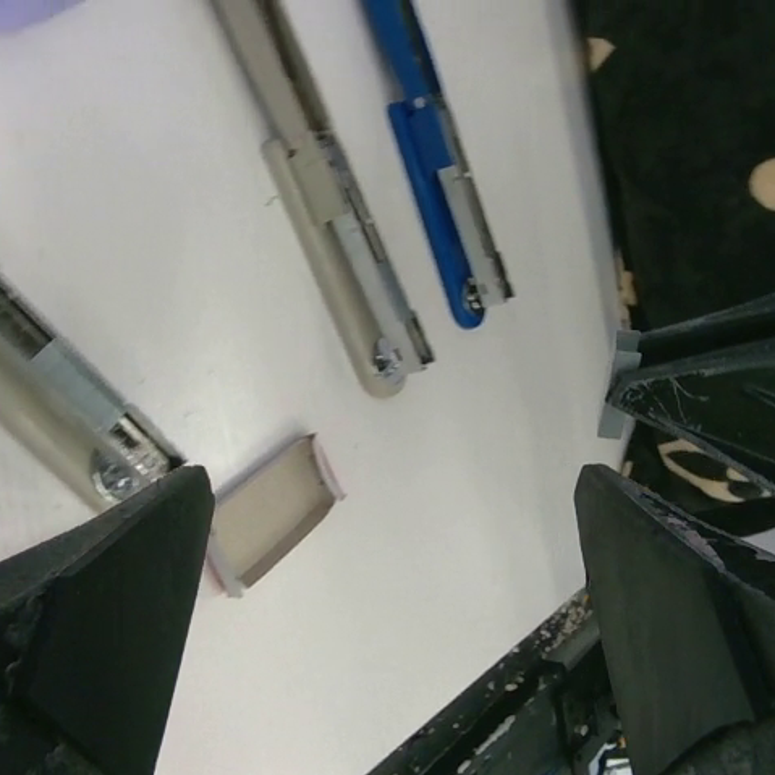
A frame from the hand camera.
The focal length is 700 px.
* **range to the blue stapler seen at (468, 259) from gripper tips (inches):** 13.1
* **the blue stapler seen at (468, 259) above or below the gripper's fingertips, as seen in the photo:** above
